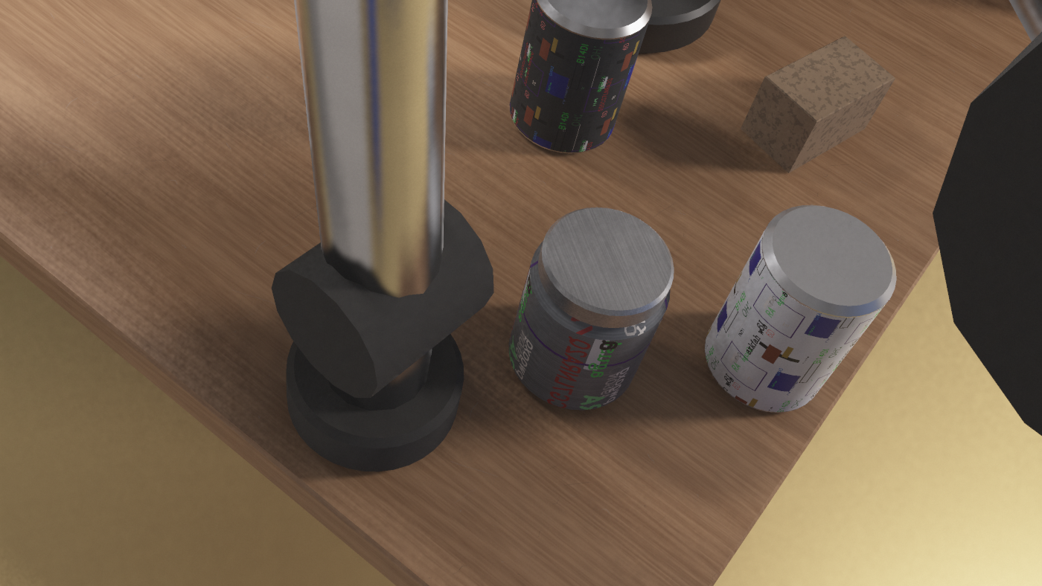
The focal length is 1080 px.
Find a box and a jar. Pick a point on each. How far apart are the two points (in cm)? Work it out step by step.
Box: at (816, 102), depth ~ 72.4 cm
Jar: at (590, 307), depth ~ 53.8 cm
Difference in the image plane ~ 21.2 cm
Depth difference = 72.4 - 53.8 = 18.6 cm
Total distance = sqrt(difference in the image plane**2 + depth difference**2) = sqrt(21.2**2 + 18.6**2) = 28.2 cm
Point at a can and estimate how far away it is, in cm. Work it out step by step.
Location: (576, 70)
Edge pixels: (519, 57), (628, 81)
Size in pixels = sqrt((628 - 519)**2 + (81 - 57)**2) = 112 px
Physical size ~ 7.1 cm
Distance from the camera = focal length * physical size / size in pixels = 1080 * 7.1 / 112 = 68.5 cm
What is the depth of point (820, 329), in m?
0.562
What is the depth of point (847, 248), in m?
0.573
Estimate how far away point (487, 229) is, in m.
0.683
